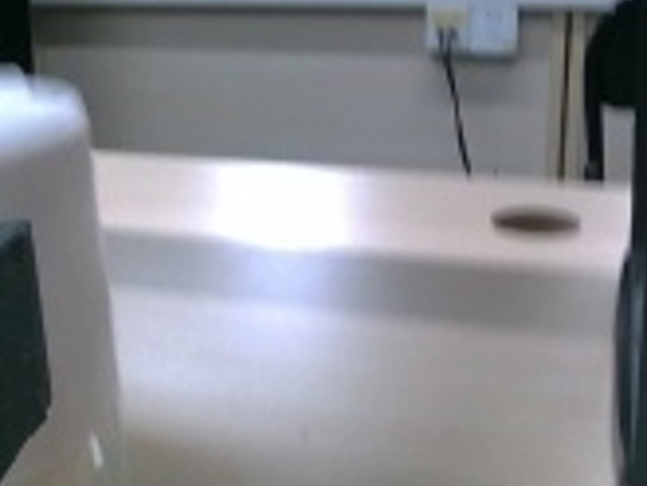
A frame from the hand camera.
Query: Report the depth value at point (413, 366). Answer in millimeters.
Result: Its depth is about 350 millimeters.
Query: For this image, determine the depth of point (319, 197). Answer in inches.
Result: Roughly 23.0 inches.
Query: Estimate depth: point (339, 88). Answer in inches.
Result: Roughly 66.8 inches from the viewpoint.
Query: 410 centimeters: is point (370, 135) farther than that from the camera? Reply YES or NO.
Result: NO
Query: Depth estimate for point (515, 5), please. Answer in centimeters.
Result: It's roughly 153.6 centimeters from the lens.
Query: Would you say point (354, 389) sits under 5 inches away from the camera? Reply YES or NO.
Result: NO
